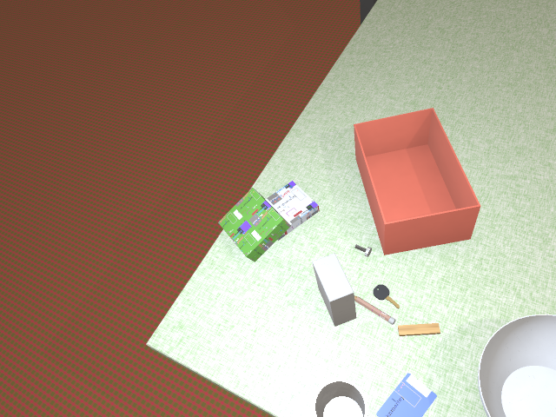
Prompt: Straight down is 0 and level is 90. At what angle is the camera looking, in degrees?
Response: 37

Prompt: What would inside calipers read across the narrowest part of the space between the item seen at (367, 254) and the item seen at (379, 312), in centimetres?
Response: 8

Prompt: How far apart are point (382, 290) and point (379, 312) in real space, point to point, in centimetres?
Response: 5

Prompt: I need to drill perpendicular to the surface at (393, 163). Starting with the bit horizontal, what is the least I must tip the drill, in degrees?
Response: 90

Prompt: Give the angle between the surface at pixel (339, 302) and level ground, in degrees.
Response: 89

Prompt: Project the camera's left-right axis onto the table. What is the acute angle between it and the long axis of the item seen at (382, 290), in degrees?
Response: 51

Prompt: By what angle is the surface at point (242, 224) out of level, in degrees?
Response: 18

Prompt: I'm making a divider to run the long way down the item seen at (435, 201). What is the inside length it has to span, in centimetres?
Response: 25

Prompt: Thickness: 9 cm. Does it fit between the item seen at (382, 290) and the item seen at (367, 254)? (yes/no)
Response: No

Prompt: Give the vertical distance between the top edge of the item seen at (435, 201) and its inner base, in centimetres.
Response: 10

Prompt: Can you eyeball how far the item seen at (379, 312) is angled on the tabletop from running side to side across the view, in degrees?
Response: 39

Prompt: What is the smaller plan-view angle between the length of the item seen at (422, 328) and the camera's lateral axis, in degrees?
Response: 0

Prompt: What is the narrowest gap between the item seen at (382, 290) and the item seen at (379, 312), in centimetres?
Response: 2

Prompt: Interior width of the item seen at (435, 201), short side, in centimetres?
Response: 16

